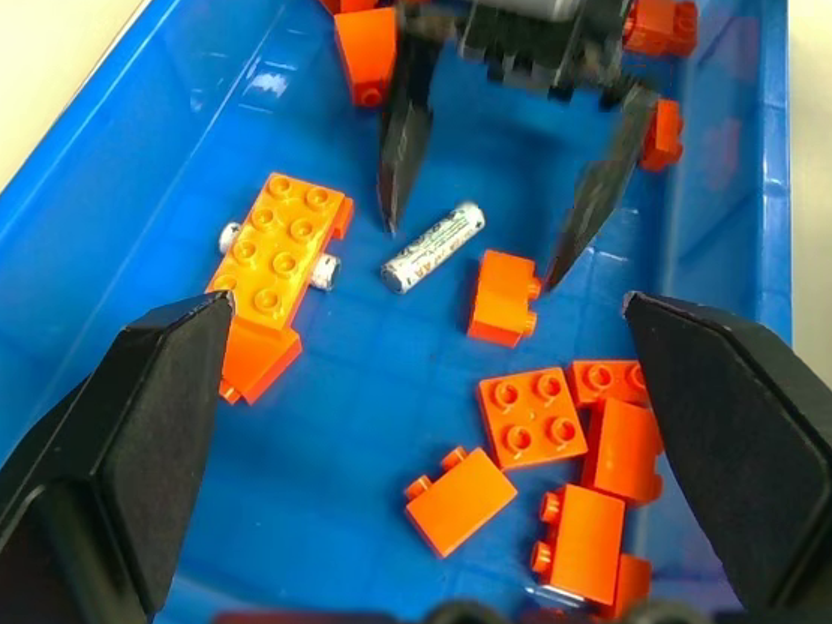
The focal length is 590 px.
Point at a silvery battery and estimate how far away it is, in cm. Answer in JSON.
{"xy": [444, 239], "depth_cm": 21.2}
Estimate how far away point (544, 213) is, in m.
0.231
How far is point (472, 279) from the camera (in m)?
0.218
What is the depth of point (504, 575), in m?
0.172
